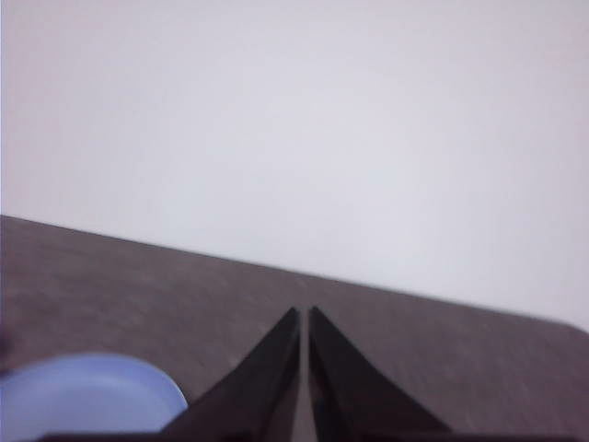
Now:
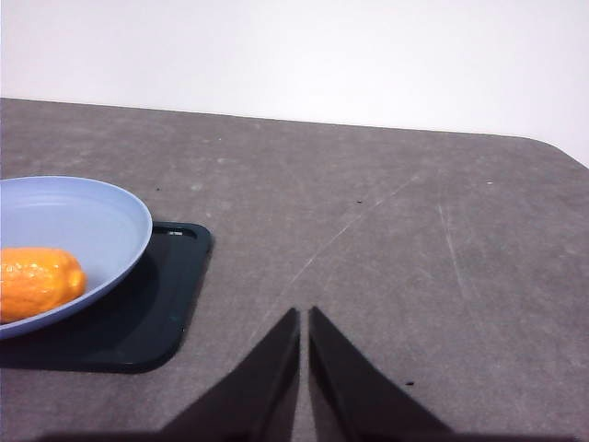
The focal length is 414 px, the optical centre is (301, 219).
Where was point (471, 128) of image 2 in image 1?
[513, 309]
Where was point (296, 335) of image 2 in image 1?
on the gripper
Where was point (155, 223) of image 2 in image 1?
hidden
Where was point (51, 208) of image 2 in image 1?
[104, 386]
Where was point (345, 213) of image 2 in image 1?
hidden
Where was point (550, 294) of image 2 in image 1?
out of view
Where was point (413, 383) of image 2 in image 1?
out of view
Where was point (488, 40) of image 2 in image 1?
[531, 232]
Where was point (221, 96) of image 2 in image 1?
[273, 250]
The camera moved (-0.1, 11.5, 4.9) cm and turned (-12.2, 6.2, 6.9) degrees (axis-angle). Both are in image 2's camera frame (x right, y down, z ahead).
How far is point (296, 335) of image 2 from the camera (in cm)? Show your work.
Match in image 1: it moves with the camera, so can't triangulate
Depth by eye ≈ 10.3 cm
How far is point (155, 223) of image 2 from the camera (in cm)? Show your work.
Match in image 1: hidden, so can't triangulate
Depth by eye ≈ 39.1 cm
